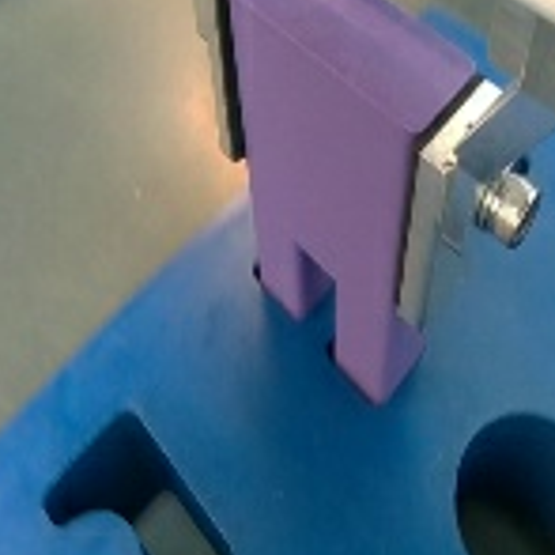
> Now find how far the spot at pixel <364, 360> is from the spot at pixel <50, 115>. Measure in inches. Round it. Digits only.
9
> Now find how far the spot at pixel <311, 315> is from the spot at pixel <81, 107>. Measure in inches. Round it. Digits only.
7
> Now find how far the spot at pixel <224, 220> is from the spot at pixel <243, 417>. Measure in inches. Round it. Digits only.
2
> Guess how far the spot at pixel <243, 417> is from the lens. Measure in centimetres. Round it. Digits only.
17
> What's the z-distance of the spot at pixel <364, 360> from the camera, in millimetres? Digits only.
156
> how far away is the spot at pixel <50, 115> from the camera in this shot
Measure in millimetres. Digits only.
304
